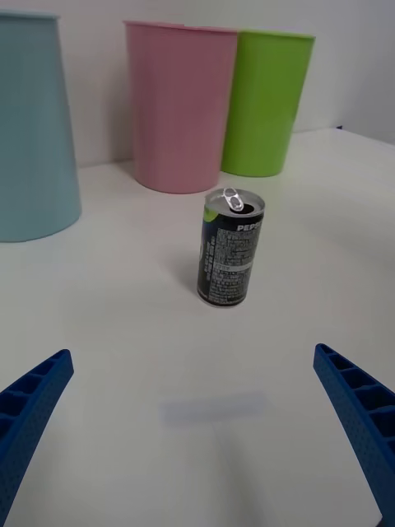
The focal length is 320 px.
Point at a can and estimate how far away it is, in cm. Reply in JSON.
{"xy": [231, 248], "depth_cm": 27.9}
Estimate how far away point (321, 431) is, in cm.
22.7
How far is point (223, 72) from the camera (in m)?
0.438
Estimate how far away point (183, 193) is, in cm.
52.2
